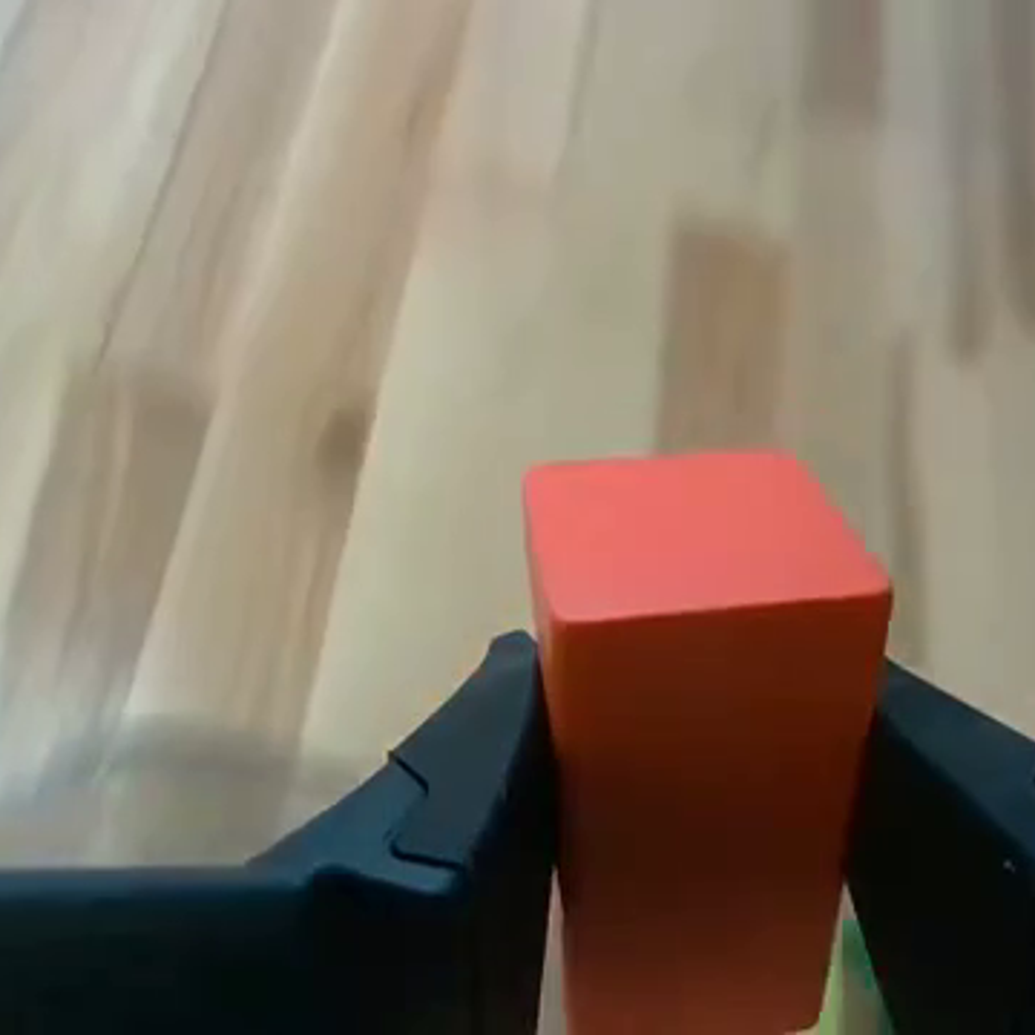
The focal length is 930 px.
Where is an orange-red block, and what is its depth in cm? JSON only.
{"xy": [708, 576], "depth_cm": 8.1}
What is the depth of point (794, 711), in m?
0.083
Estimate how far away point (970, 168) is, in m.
0.407
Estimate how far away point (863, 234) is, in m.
0.372
